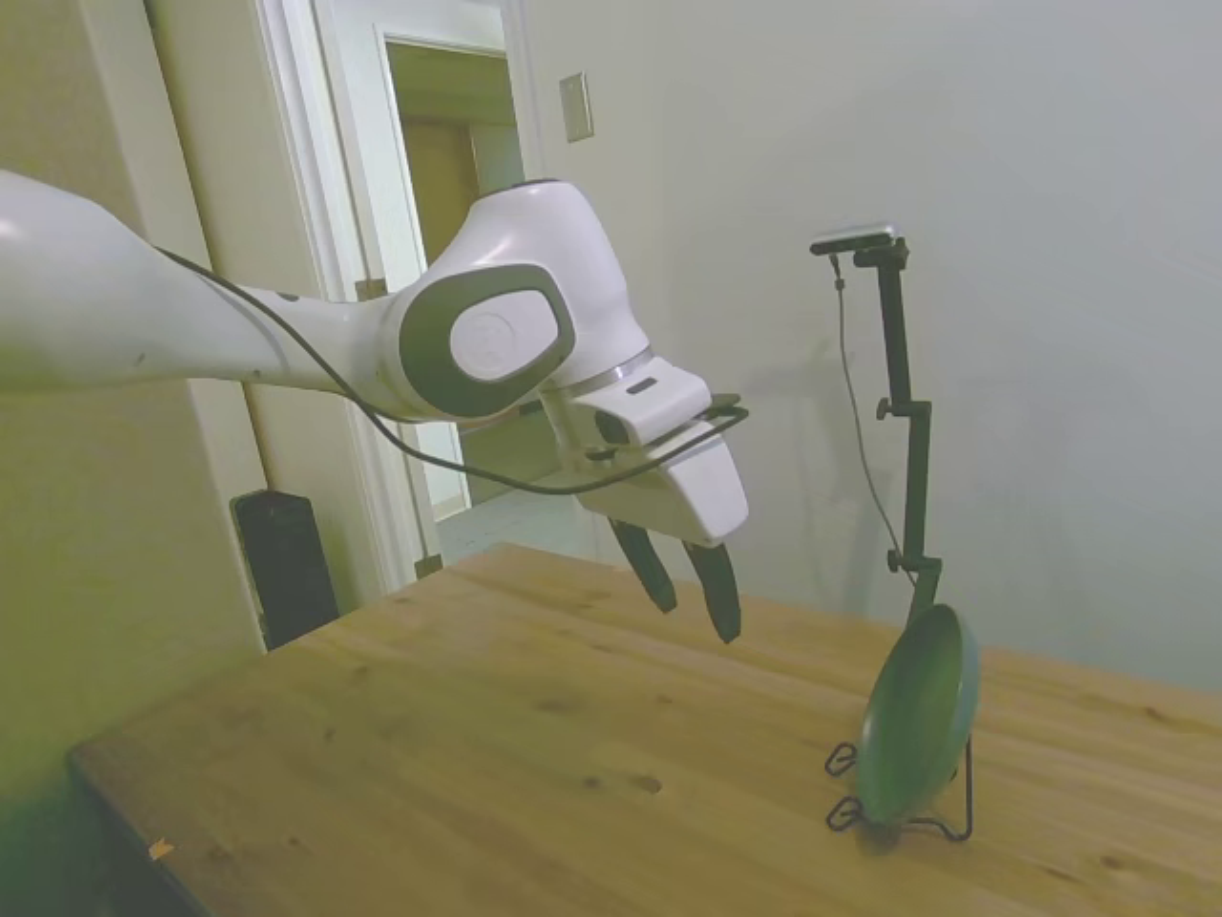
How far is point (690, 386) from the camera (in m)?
0.483
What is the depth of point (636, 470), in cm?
53.1
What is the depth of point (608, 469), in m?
0.571
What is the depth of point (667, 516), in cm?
51.9
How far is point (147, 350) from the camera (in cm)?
39.9
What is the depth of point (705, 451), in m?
0.478
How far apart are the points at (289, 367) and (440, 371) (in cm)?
13.2
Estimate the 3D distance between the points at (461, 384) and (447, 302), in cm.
4.7
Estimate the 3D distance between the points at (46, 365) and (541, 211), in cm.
27.5
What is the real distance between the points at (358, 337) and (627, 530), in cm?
25.4
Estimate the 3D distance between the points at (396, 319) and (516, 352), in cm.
7.3
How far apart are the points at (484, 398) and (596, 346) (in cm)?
9.1
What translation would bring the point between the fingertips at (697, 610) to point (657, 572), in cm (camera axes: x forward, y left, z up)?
2.7, 3.0, 2.7
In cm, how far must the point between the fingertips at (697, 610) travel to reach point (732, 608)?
5.2
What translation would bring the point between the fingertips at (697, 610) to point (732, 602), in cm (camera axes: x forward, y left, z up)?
-4.8, -2.0, 1.5
